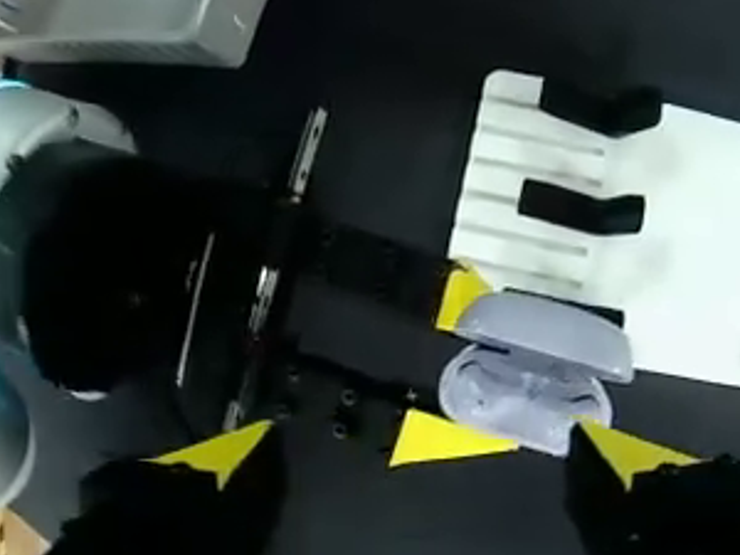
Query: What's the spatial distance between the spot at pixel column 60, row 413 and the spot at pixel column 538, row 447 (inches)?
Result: 16.5
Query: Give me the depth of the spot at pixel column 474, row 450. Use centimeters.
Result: 15.3
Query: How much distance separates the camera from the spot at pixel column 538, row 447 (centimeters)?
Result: 13.4
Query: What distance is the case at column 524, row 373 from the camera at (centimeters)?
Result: 13.7
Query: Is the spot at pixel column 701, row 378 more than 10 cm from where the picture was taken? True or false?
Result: True.
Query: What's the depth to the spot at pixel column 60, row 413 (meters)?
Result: 0.393
